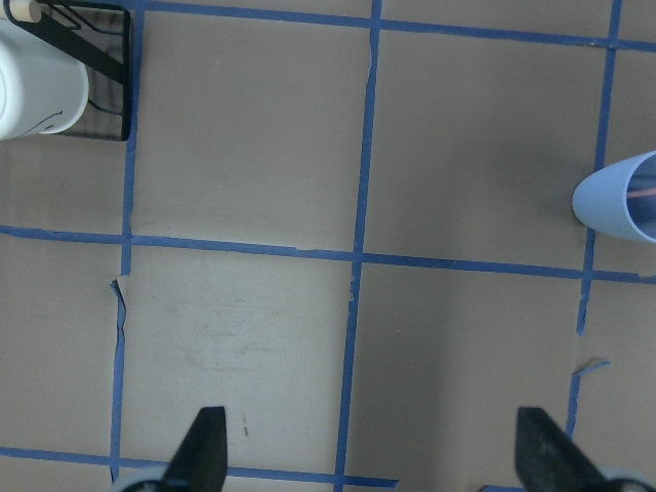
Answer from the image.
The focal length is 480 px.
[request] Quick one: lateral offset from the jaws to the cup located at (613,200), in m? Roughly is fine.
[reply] 0.23 to the right
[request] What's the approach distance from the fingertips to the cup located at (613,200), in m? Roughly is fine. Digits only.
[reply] 0.25
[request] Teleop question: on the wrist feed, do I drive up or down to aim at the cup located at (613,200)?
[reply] up
